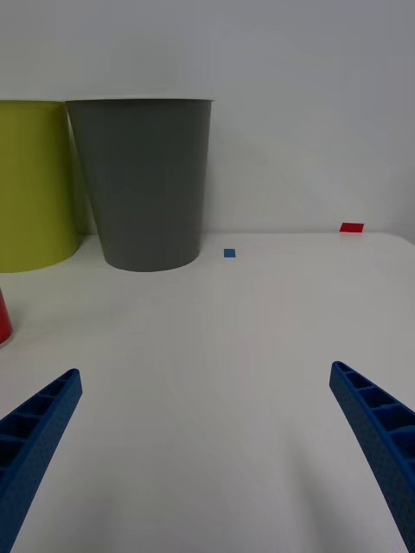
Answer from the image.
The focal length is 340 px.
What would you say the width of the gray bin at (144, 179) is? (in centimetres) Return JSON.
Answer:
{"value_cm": 16.4}
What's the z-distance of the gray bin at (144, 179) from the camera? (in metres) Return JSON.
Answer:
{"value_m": 0.433}
